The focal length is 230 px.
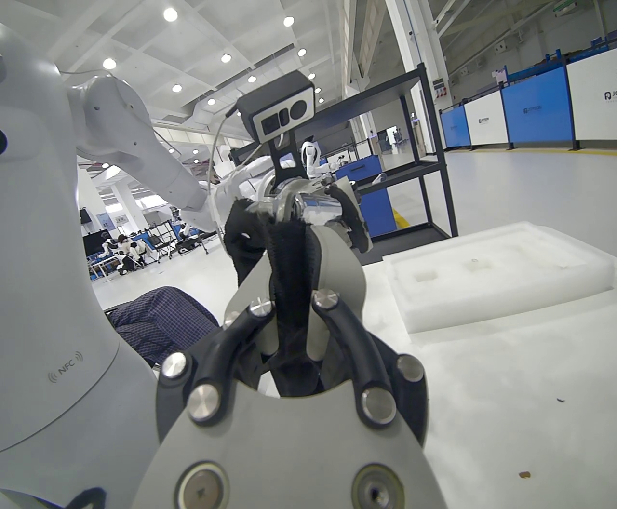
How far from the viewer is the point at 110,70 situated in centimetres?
407.2

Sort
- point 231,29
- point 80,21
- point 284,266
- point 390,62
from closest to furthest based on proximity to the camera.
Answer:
point 284,266 < point 80,21 < point 231,29 < point 390,62

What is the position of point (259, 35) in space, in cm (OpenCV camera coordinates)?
(-82.2, -447.7, 467.2)

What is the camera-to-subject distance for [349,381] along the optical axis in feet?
0.214

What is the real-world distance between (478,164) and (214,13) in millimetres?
5187

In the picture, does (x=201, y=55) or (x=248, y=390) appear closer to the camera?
(x=248, y=390)

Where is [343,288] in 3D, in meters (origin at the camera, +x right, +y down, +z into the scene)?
(0.018, 0.017, 0.092)

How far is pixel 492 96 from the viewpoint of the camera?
3.371m

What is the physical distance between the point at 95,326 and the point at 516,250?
26.08 inches

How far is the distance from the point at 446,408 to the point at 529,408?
8.2 cm

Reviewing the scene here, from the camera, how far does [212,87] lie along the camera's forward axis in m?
5.725

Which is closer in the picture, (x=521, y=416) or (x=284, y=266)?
(x=284, y=266)

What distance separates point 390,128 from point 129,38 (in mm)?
5446

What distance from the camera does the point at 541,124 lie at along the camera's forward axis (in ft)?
8.883

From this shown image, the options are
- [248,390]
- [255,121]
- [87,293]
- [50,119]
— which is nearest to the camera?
[248,390]

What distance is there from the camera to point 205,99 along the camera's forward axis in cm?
615.8

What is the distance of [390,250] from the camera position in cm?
109.2

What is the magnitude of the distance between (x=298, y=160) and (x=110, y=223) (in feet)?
22.863

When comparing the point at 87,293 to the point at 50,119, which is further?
the point at 87,293

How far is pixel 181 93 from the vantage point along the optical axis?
554.6 cm

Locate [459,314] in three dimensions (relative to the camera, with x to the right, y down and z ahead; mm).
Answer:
(242, 101, 335)

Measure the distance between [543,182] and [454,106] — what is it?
126.76 inches

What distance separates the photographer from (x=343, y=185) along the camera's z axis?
0.218 meters
